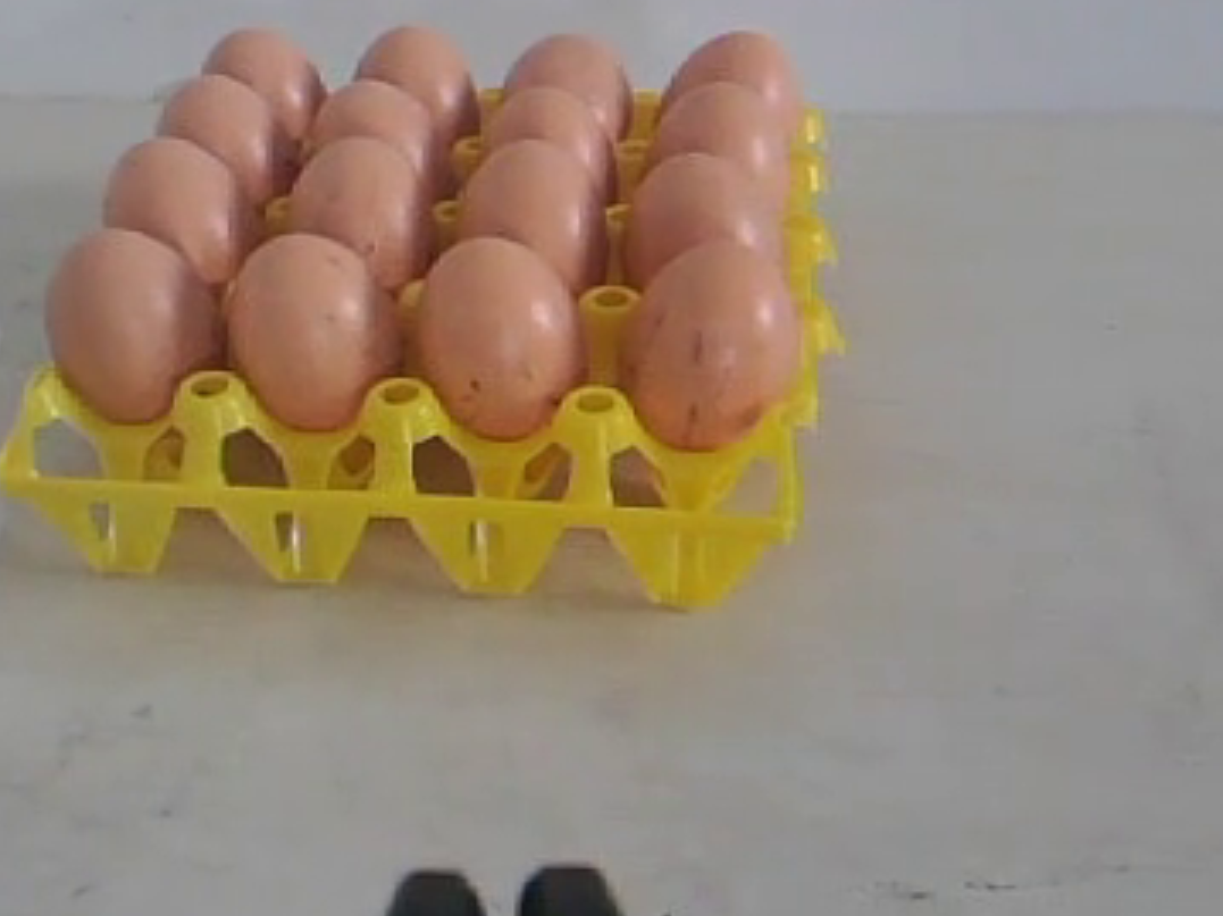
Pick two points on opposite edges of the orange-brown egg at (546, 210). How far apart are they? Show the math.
Real span: about 3.9 cm
Endpoints: (476, 174), (603, 239)
Span in pixels = sqrt((603 - 476)^2 + (239 - 174)^2) = 143 px
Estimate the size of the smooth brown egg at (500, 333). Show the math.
Real span: about 5.0 cm
Endpoints: (500, 240), (500, 437)
Span in pixels = 437 - 240 = 197 px
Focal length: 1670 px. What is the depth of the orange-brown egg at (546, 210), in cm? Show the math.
Depth = focal length * real span / span in pixels = 1670 * 3.9 / 143 = 45.5 cm
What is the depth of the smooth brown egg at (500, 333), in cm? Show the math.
Depth = focal length * real span / span in pixels = 1670 * 5.0 / 197 = 42.4 cm
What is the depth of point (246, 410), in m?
0.426
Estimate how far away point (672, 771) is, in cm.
38.0
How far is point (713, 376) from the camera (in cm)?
41.6
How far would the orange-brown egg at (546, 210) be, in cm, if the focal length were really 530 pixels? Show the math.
Depth = focal length * real span / span in pixels = 530 * 3.9 / 143 = 14.5 cm
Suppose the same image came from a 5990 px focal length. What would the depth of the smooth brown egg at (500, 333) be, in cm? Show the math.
Depth = focal length * real span / span in pixels = 5990 * 5.0 / 197 = 152.0 cm
